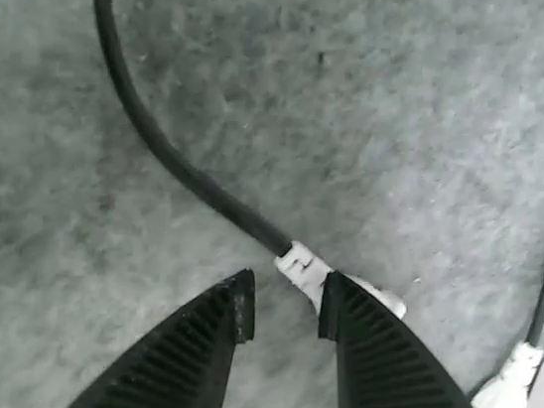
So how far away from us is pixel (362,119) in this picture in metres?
0.12
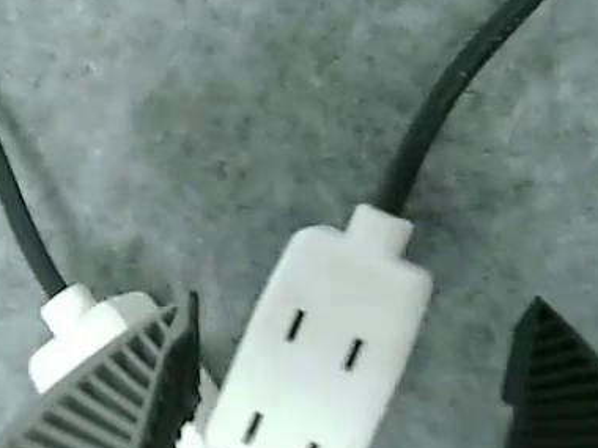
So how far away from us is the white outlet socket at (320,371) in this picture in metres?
0.13
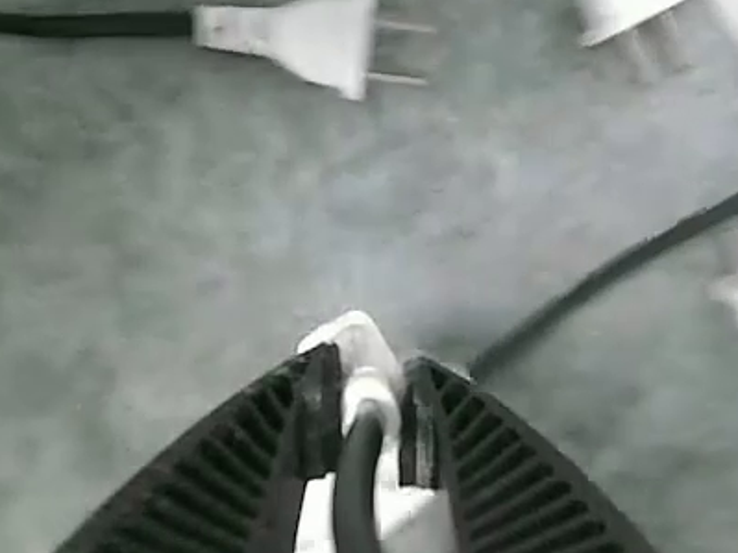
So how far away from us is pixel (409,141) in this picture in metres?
0.20
